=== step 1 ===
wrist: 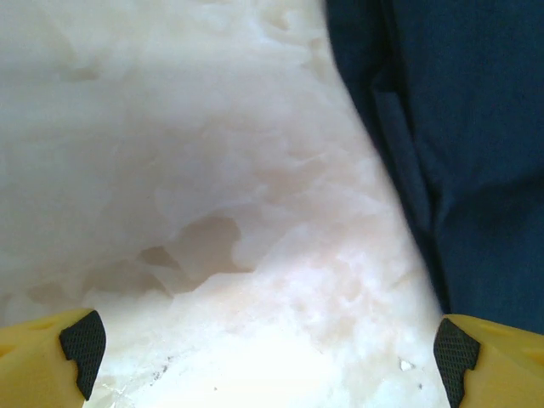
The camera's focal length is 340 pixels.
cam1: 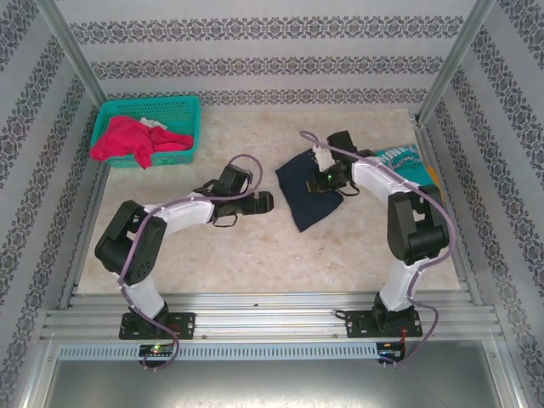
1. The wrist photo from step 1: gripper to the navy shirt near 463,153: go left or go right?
right
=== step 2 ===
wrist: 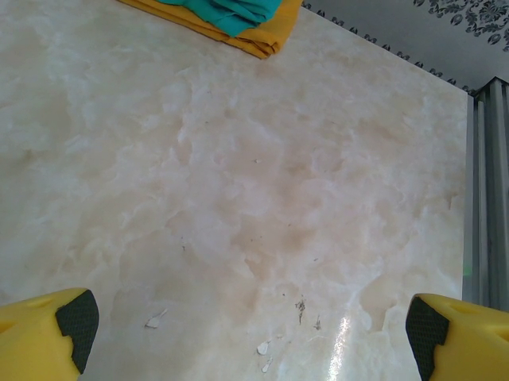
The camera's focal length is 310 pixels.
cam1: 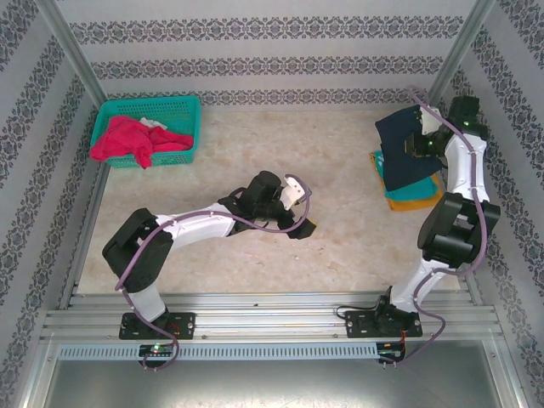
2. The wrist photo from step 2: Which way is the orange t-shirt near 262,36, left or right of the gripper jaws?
right
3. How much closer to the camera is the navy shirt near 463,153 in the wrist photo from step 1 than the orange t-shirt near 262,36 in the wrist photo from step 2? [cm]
17.2 centimetres
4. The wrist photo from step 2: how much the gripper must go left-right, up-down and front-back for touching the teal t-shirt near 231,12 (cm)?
2.2 centimetres to the left / 9.9 centimetres up / 29.5 centimetres forward
